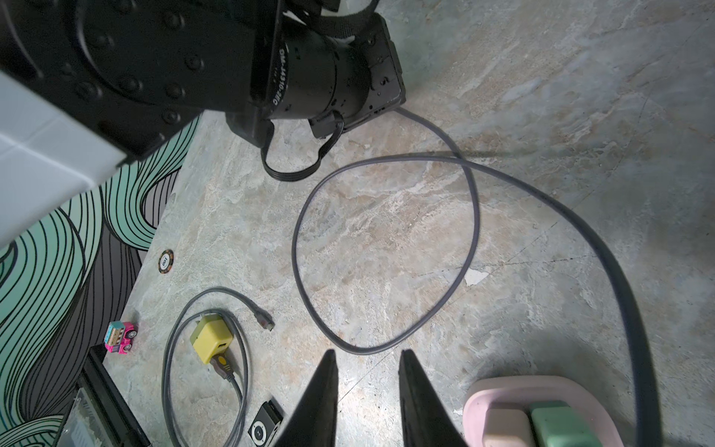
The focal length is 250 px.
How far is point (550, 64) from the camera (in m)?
0.253
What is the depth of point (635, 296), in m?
0.192
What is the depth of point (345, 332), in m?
0.284
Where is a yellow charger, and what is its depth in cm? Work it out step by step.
Position in the image: (211, 340)
Opposite edges: (199, 321), (221, 353)
Size in pixels = √((221 − 199)² + (353 − 321)²) = 39 px
Real size ≈ 5.1 cm
Distance = focal length × real size ÷ size in pixels = 250 × 5.1 ÷ 39 = 32.7 cm
